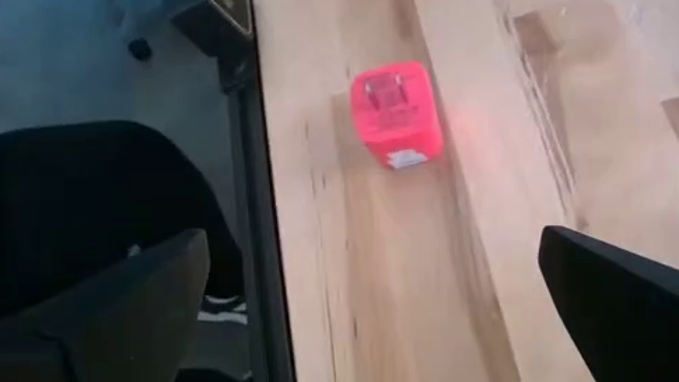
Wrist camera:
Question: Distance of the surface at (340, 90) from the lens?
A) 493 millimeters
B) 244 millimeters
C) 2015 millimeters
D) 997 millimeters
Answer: B

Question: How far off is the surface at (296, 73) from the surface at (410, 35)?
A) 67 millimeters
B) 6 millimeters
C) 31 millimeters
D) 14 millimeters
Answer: A

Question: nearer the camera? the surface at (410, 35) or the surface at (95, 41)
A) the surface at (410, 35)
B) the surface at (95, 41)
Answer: A

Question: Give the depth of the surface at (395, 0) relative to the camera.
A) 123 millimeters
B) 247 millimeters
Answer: B

